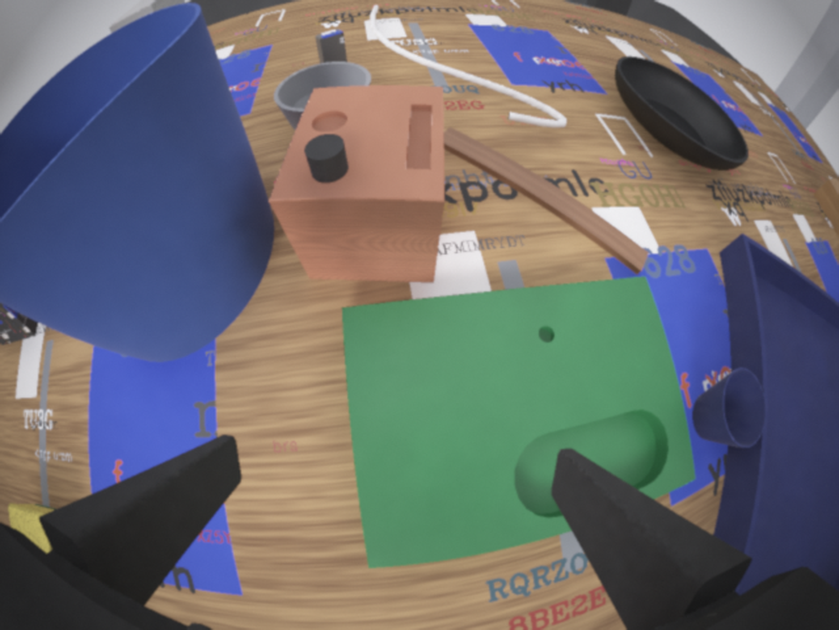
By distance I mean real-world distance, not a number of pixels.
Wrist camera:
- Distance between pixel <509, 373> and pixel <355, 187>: 106 mm
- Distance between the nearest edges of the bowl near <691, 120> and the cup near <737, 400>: 183 mm
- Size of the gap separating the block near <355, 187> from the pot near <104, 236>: 22 mm
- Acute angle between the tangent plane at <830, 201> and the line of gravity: 0°
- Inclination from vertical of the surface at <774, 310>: 90°
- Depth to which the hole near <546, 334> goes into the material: 5 mm
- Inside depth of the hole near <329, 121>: 4 mm
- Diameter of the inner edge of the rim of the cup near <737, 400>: 44 mm
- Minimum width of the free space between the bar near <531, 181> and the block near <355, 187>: 24 mm
